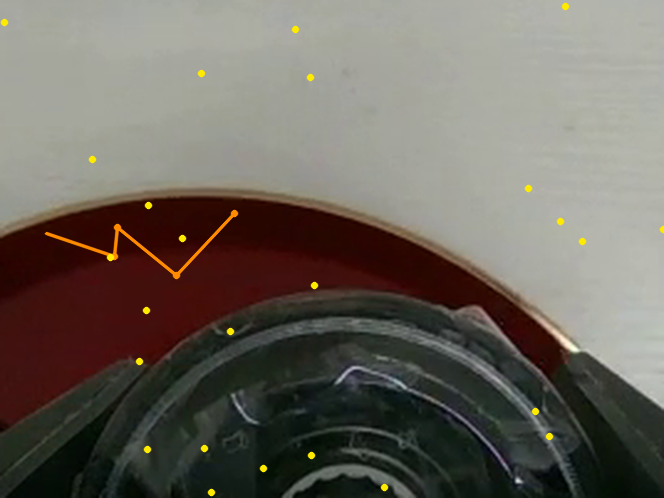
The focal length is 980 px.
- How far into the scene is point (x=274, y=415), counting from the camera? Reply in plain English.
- Somewhere near 11.0 centimeters.
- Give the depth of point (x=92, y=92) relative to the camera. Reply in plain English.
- It's about 33.7 centimeters away.
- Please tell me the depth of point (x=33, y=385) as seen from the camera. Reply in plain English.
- Estimated at 30.6 centimeters.
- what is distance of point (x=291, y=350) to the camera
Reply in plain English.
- Looks like 11.3 centimeters.
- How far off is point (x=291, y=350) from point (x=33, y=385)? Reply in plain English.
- 21.3 centimeters or so.
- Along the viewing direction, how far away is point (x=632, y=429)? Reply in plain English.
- Roughly 10.7 centimeters.
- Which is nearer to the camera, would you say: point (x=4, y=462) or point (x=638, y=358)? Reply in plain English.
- Point (x=4, y=462), by the look of it.
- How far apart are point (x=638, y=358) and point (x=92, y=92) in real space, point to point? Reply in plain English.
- About 19.9 centimeters, straight-line.
